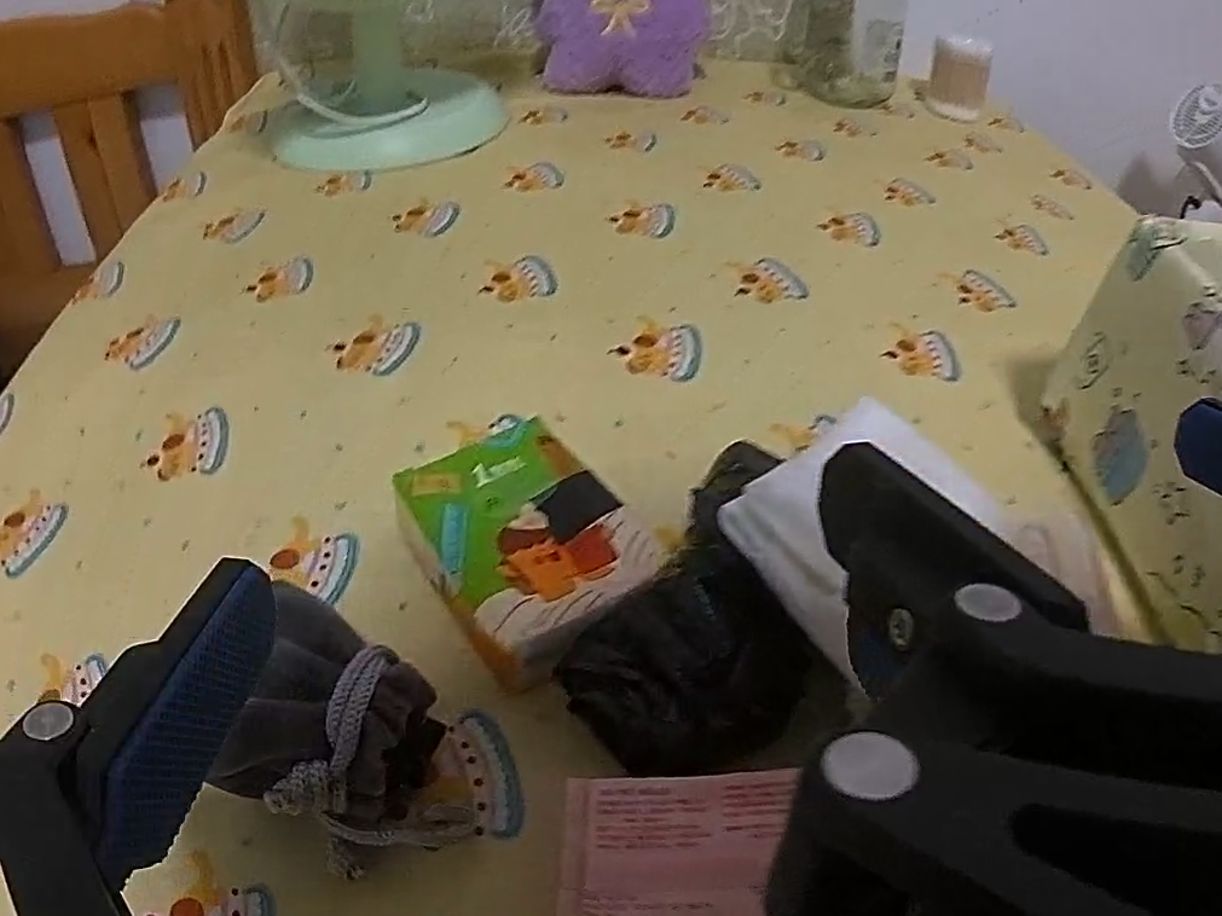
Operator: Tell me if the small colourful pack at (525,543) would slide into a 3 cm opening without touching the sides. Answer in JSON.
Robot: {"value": false}
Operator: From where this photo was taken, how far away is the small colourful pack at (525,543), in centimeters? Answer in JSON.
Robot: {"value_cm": 19.5}
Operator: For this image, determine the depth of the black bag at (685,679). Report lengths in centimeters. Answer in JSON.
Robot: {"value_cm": 15.9}
